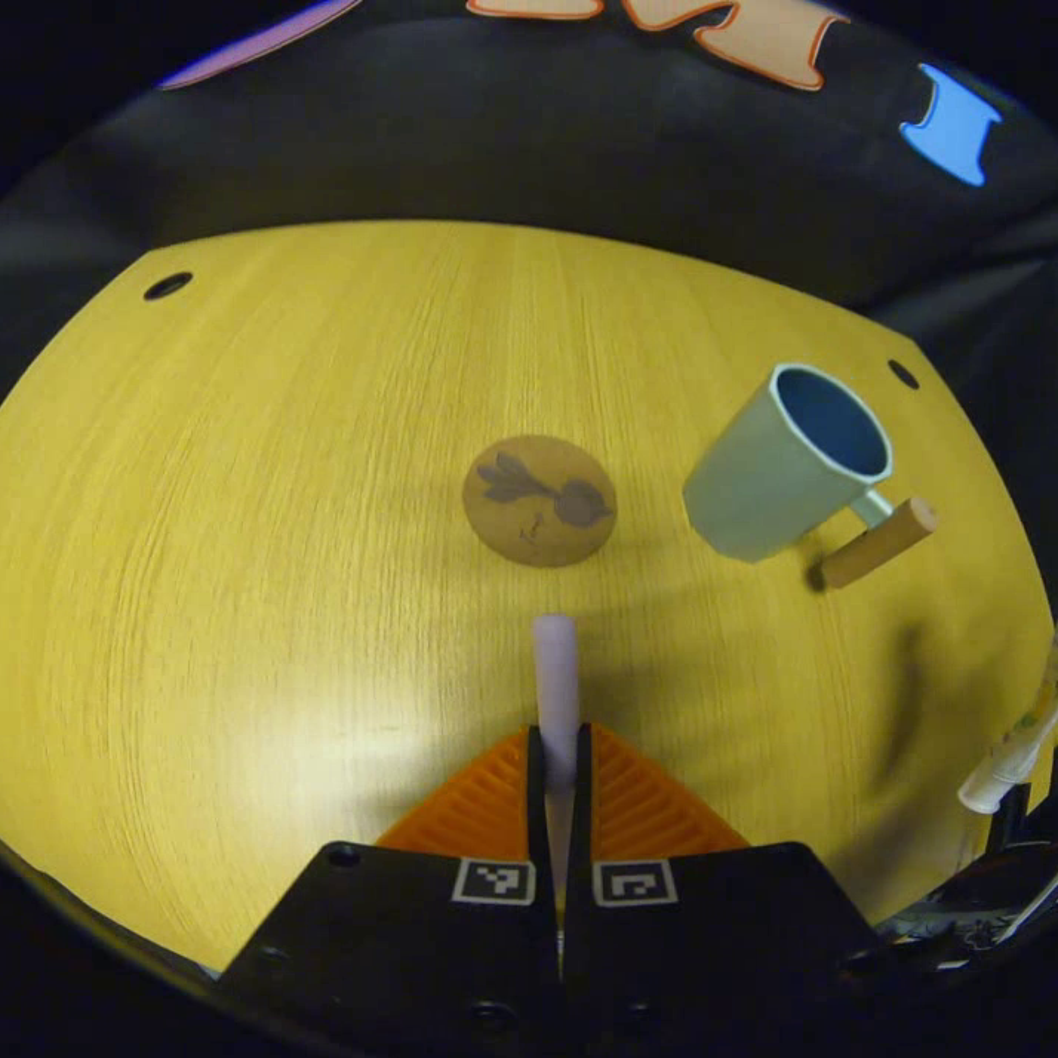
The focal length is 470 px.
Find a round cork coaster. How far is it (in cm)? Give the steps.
Pixel: (540, 500)
Endpoints: (465, 507), (615, 496)
Apparent size = √((615 − 465)² + (507 − 496)²) = 150 px
Actual size ≈ 8.3 cm
Distance = focal length × actual size ÷ apparent size = 470 × 8.3 ÷ 150 = 26.0 cm
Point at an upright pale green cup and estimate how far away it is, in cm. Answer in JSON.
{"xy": [790, 463], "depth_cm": 18.7}
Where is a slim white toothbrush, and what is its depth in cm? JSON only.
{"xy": [556, 674], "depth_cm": 13.4}
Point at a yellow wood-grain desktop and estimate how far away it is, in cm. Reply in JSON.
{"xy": [212, 565], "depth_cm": 19.1}
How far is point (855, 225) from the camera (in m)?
0.375
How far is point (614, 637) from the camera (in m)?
0.226
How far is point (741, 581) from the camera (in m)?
0.258
